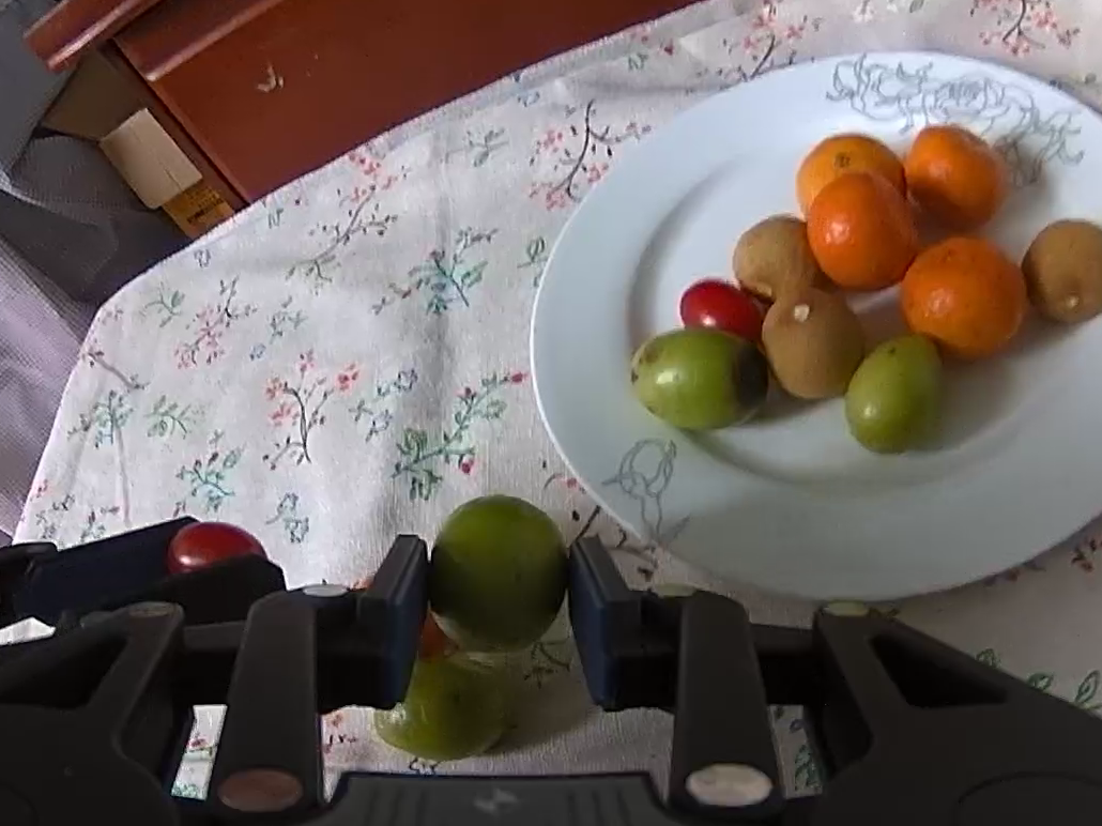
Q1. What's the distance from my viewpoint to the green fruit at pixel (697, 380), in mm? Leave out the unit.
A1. 197

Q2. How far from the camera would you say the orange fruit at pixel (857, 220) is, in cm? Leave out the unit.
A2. 18.8

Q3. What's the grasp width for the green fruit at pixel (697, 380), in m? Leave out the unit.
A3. 0.036

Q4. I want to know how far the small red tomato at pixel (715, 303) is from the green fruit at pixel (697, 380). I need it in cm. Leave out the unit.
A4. 3.1

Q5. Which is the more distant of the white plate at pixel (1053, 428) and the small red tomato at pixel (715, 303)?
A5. small red tomato

